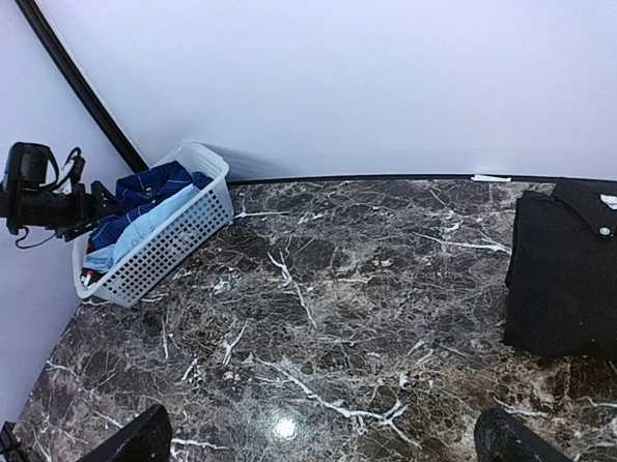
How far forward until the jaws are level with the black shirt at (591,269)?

18.7 cm

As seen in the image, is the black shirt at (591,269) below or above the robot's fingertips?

above

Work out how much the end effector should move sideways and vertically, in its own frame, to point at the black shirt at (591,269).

26.7 cm to the right, then 5.4 cm down

